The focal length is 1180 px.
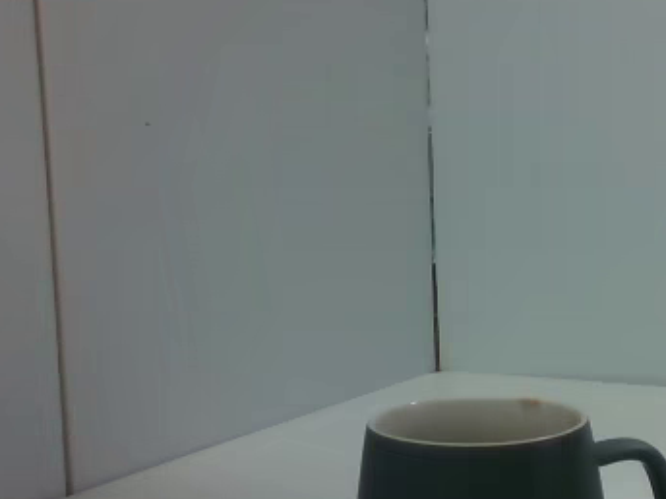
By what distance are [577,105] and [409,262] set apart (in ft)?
0.586

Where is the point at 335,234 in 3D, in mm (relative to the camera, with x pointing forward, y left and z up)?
(854, -2, 11)

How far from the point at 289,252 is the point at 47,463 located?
0.768 ft

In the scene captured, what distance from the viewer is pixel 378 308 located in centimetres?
90.0

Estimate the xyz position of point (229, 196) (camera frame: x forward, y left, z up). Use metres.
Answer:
(0.761, 0.066, 0.034)

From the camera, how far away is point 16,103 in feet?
2.063

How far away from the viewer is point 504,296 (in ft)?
3.061

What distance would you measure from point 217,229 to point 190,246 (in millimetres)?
27

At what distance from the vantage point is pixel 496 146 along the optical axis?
36.26 inches

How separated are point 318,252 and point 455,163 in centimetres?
16.8

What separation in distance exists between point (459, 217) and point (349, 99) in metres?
0.150

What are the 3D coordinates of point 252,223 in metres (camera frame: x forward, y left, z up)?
(0.779, 0.053, 0.017)

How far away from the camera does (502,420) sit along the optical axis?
1.472 ft

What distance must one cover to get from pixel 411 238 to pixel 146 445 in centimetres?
30.9

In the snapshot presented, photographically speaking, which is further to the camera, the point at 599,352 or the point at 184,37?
the point at 599,352

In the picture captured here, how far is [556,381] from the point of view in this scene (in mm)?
902

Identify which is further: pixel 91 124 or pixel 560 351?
pixel 560 351

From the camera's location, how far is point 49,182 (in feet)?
2.122

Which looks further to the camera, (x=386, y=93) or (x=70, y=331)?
(x=386, y=93)

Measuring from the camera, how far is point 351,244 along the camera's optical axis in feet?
2.853

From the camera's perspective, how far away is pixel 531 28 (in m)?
0.893
